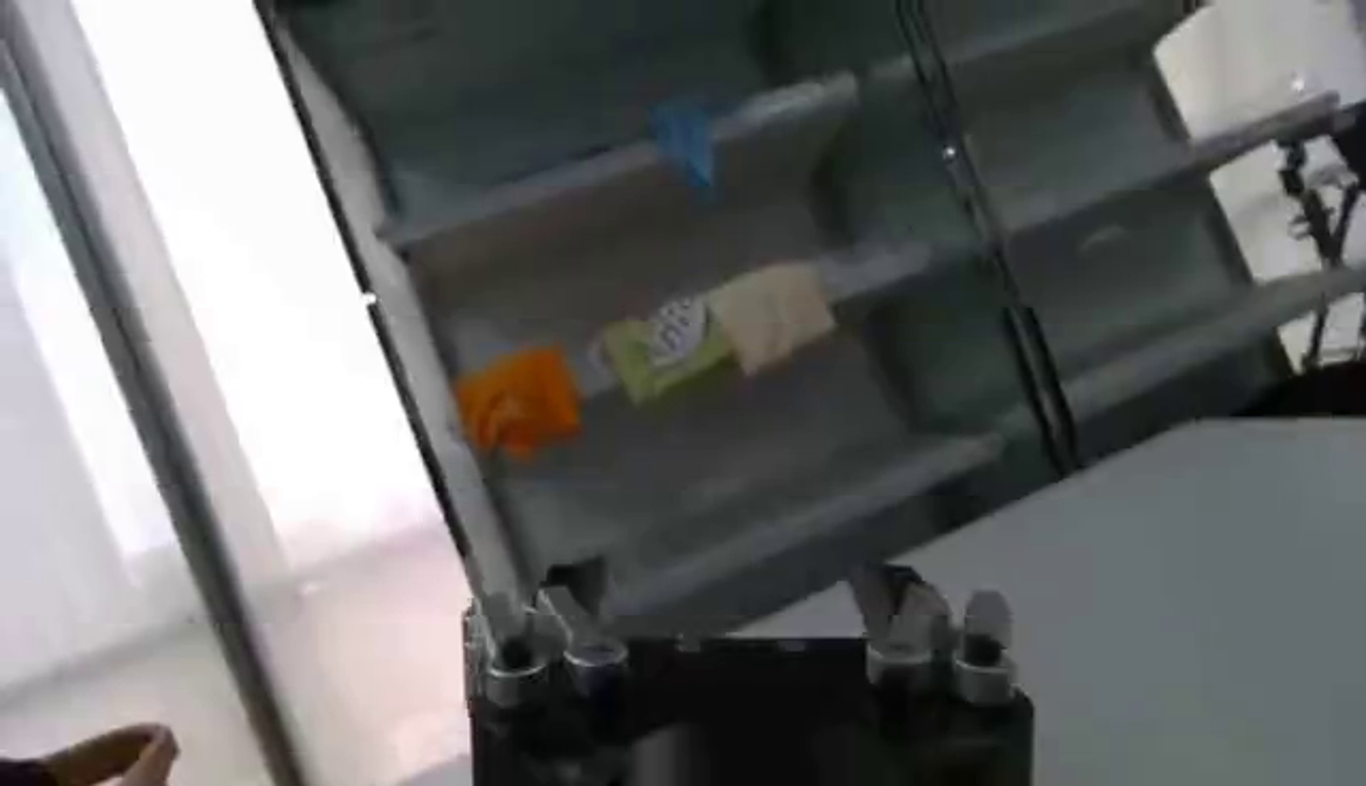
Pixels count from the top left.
> The cloth located at x=771, y=310 — how wide is it in reality? Tell me briefly.
About 0.6 ft.
